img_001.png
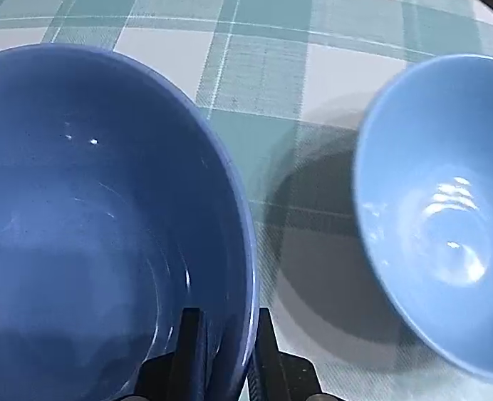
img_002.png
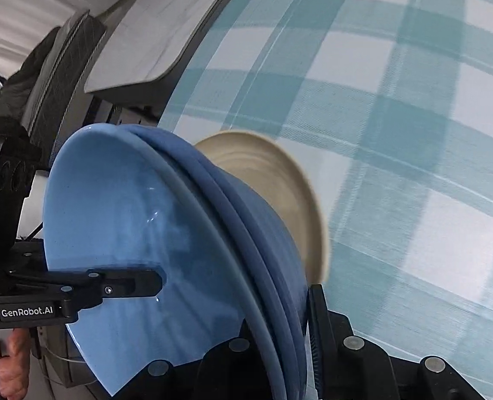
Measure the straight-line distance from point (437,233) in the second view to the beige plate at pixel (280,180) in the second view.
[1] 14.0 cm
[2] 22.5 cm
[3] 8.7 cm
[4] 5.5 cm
[1]
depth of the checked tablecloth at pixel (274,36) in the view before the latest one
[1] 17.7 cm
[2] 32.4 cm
[2]
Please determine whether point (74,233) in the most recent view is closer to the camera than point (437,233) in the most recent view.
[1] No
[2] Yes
[2]
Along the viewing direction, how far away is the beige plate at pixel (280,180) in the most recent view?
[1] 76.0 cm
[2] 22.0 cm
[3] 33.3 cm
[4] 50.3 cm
[2]
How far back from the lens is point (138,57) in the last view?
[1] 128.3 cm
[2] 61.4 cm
[2]
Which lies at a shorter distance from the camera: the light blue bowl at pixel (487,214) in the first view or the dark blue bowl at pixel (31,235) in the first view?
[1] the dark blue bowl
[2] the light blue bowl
[1]
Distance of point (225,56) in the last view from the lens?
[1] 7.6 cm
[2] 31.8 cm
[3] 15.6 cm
[2]
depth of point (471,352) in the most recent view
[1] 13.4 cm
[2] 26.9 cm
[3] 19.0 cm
[1]
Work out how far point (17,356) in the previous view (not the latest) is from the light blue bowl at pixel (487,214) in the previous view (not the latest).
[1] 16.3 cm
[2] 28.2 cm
[2]
